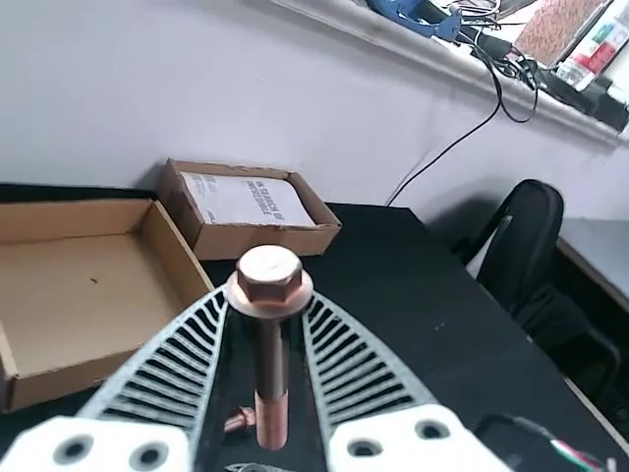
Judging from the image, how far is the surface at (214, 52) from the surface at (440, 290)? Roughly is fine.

48 cm

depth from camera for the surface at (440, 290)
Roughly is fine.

70 cm

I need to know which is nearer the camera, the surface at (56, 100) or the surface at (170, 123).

the surface at (56, 100)

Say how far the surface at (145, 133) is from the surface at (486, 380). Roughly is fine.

50 cm

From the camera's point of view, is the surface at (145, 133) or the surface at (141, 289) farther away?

the surface at (145, 133)

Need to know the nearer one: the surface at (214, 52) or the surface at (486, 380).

the surface at (214, 52)

